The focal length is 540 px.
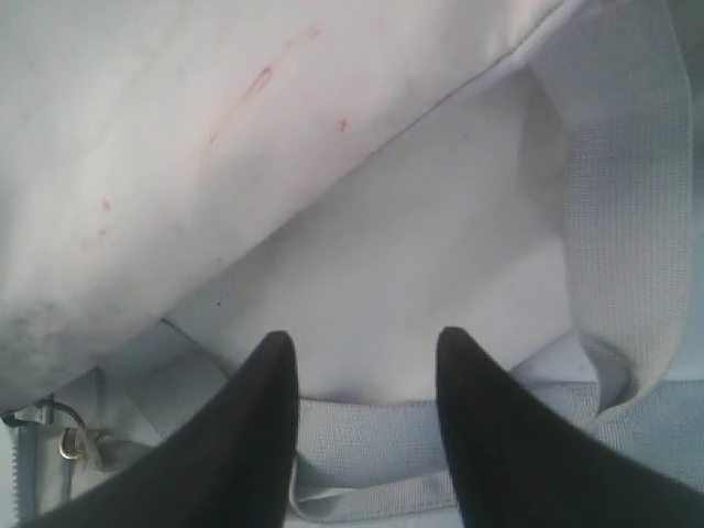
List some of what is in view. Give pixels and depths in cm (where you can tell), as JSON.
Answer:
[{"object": "grey strap", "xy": [374, 442], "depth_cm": 23.6}, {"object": "bag cloth", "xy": [166, 131]}]

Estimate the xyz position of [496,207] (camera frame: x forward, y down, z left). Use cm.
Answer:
(21.4, -1.3, -5.8)

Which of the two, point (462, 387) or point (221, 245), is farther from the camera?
point (221, 245)

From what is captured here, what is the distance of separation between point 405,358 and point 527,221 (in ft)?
0.25

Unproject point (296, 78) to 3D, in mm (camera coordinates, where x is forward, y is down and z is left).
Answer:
(159, -47, 16)

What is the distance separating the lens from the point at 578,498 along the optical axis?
60mm

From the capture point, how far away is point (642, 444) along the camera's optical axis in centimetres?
20.4

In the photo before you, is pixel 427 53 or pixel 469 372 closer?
pixel 469 372

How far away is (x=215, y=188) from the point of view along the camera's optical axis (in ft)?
0.54

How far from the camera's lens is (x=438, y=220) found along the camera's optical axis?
22.3cm

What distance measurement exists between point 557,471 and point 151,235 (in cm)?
14.1

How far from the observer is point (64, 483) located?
0.30 m

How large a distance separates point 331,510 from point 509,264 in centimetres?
12.7

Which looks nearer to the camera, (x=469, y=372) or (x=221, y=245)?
(x=469, y=372)

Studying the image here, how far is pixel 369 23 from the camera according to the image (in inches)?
6.04

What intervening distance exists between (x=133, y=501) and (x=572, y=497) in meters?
0.05

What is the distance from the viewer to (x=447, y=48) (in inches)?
5.72

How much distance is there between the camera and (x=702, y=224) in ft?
0.60
